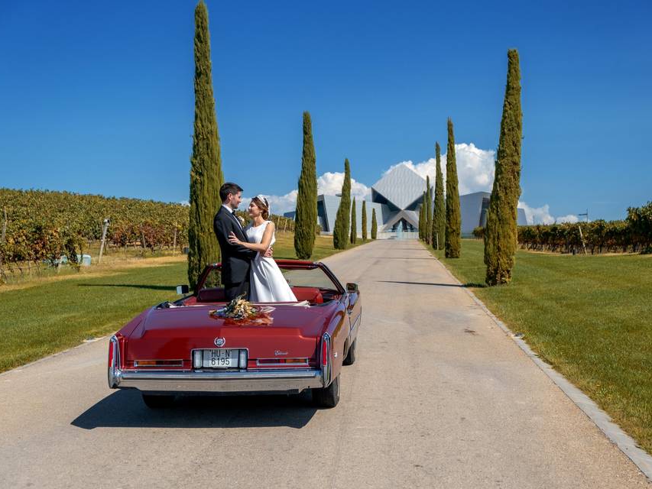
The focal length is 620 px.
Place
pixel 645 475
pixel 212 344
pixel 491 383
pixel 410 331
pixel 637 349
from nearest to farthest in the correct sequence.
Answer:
pixel 645 475 < pixel 212 344 < pixel 491 383 < pixel 637 349 < pixel 410 331

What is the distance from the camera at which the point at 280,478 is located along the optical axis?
3817 mm

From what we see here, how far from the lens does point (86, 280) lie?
22.0 m

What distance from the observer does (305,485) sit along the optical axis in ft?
12.2

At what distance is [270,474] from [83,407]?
8.35 feet

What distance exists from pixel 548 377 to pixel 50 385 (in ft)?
17.6

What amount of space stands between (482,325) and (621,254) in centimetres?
3128

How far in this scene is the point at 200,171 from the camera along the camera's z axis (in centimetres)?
1743

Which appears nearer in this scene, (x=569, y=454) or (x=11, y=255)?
(x=569, y=454)

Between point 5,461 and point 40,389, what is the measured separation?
2320 millimetres

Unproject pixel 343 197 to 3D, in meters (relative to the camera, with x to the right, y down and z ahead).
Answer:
(1.58, -4.20, 54.98)

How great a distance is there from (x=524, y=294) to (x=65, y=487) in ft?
44.9

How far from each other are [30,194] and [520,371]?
61070 millimetres

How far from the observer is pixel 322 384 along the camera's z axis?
467 centimetres

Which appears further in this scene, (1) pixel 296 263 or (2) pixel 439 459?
(1) pixel 296 263

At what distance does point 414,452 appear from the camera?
14.1 ft

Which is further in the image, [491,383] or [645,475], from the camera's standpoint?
[491,383]

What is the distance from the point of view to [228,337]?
186 inches

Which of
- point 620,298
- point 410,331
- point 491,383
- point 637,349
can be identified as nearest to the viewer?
point 491,383

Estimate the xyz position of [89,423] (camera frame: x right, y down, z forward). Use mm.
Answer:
(-1951, 1481, 5117)

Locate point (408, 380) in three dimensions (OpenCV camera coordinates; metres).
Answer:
(0.88, 1.46, 6.57)

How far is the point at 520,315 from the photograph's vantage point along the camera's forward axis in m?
11.7

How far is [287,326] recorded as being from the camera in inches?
190
